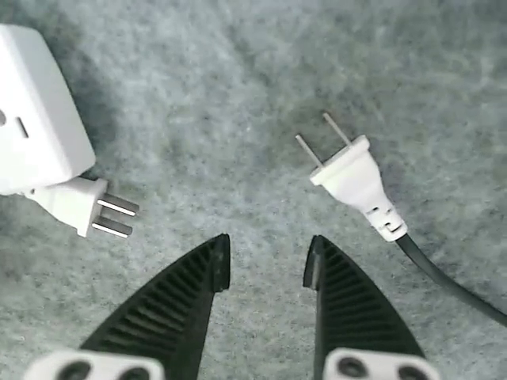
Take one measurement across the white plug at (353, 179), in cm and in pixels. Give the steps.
Physical span ≈ 2.0 cm
Opposite edges: (327, 191), (378, 168)
Apparent span = √((378 − 327)² + (191 − 168)²) = 56 px
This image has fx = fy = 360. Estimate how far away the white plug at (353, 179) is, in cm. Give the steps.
Distance from the camera = focal length × physical span / apparent span = 360 × 2.0 / 56 = 12.9 cm
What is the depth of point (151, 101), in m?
0.129
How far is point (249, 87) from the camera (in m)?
0.125
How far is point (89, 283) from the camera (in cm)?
17.3
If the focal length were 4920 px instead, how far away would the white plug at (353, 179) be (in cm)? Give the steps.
Distance from the camera = focal length × physical span / apparent span = 4920 × 2.0 / 56 = 175.7 cm
